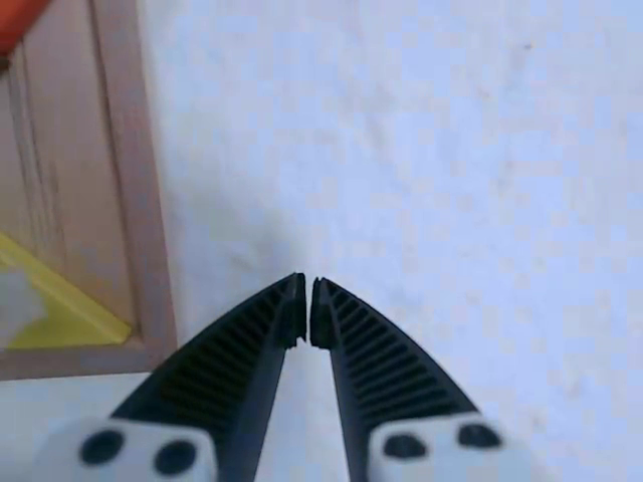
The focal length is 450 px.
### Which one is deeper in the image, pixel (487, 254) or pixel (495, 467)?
Pixel (487, 254) is further.

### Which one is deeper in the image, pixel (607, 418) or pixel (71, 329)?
Pixel (607, 418) is further.

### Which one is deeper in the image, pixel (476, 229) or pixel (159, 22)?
Pixel (476, 229) is further.

